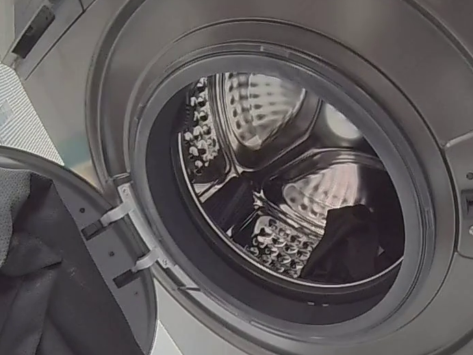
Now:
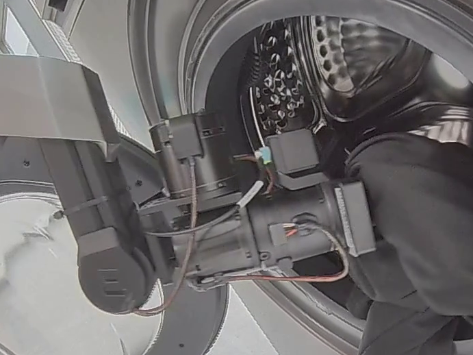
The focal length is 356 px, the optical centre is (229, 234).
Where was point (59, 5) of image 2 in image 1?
[21, 53]
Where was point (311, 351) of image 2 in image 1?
out of view
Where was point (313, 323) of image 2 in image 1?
[236, 336]
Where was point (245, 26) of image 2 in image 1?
[187, 79]
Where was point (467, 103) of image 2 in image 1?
[352, 148]
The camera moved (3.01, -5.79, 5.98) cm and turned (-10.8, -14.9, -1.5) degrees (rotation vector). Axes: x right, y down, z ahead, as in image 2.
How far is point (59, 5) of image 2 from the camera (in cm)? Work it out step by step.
In image 1: (21, 53)
Lens distortion: too large to triangulate
Estimated depth ≈ 32.2 cm
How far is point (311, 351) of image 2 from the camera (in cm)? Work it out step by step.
In image 1: out of view, so can't triangulate
Estimated depth ≈ 49.1 cm
